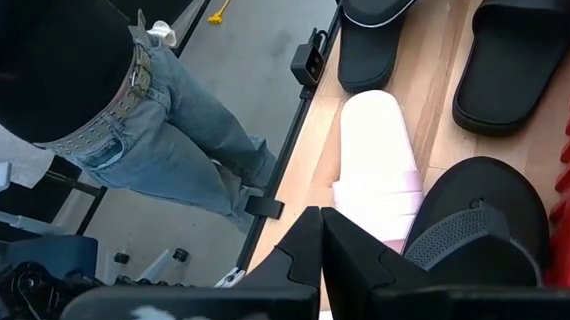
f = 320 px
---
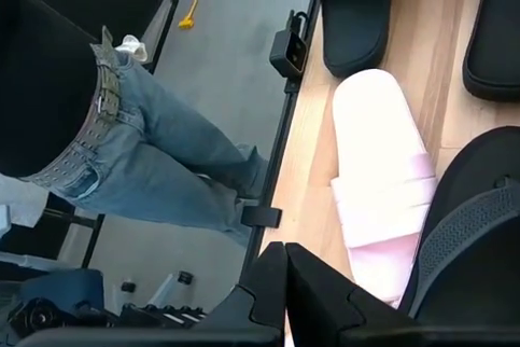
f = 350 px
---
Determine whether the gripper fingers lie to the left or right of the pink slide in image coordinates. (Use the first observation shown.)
left
